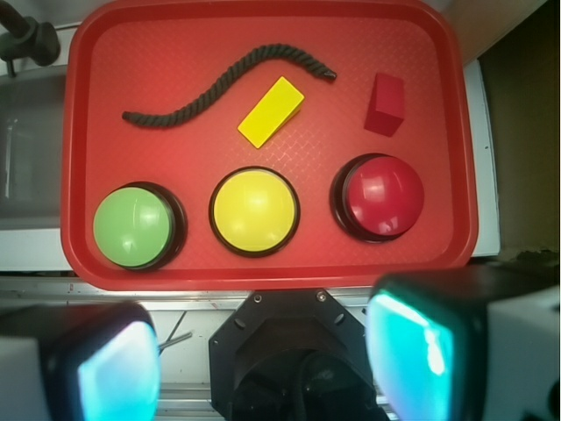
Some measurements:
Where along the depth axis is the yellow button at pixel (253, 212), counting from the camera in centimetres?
I'd estimate 25.2 cm.

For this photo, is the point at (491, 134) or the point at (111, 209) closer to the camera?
The point at (111, 209) is closer.

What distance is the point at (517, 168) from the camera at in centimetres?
Maybe 28.5 cm.

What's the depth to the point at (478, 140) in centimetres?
It's roughly 31.1 cm from the lens.

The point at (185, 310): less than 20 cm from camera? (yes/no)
No

